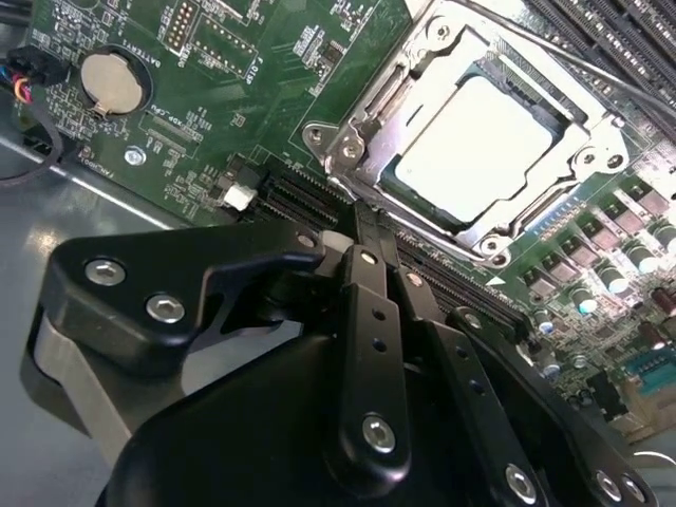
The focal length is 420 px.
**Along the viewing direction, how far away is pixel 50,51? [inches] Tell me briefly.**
Measured from the camera, pixel 50,51 is 5.4 inches away.

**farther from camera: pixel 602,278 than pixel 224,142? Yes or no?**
yes

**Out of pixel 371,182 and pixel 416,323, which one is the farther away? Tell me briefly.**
Between pixel 371,182 and pixel 416,323, the one lying at greater depth is pixel 371,182.

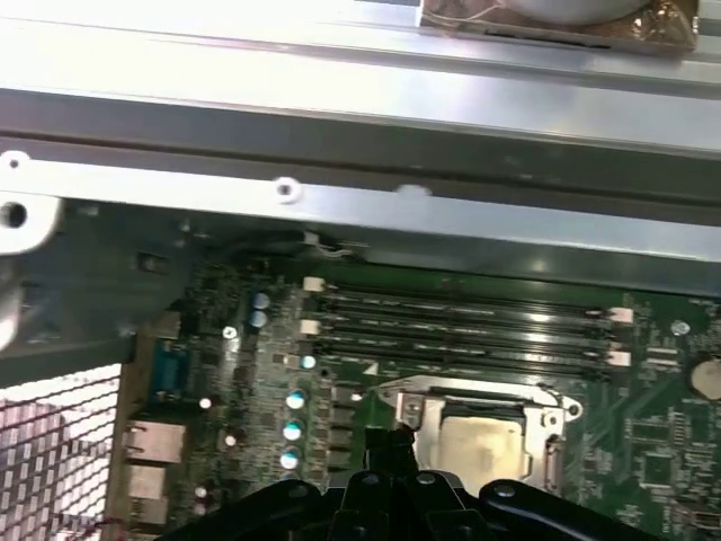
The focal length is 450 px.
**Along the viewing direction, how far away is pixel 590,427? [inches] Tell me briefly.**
Measured from the camera, pixel 590,427 is 8.8 inches away.

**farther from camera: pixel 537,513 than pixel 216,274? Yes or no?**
no

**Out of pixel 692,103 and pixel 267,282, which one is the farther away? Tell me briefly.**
Between pixel 692,103 and pixel 267,282, the one lying at greater depth is pixel 692,103.

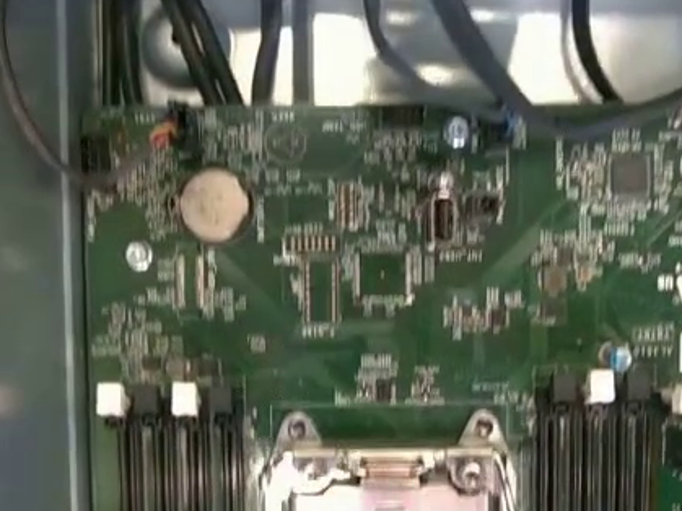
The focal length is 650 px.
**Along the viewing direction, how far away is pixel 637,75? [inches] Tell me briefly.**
Measured from the camera, pixel 637,75 is 8.1 inches away.

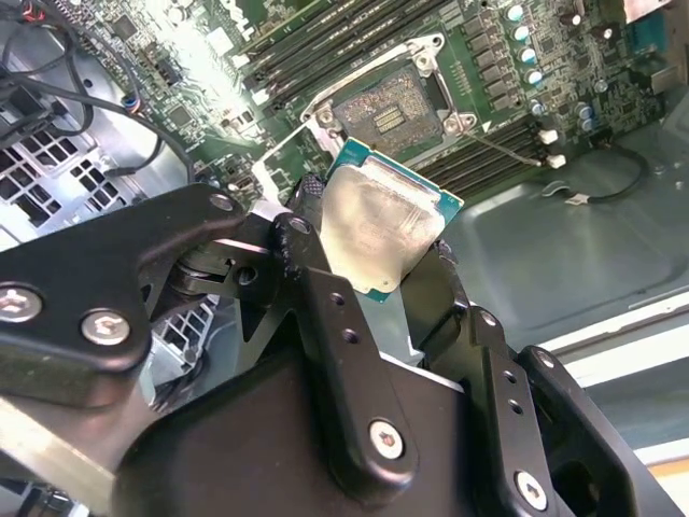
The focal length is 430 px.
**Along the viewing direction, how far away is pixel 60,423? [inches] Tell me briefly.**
Measured from the camera, pixel 60,423 is 2.2 inches away.

